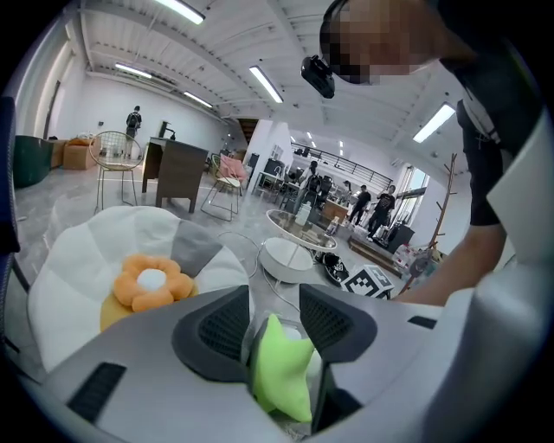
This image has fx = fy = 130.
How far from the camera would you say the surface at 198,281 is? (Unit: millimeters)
about 518 mm

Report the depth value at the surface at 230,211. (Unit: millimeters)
about 2002 mm

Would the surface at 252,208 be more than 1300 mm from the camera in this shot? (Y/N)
Y

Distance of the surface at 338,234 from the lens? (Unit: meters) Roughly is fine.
about 3.24 m

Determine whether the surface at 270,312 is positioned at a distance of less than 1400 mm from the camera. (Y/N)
Y

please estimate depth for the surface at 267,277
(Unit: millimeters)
about 997 mm

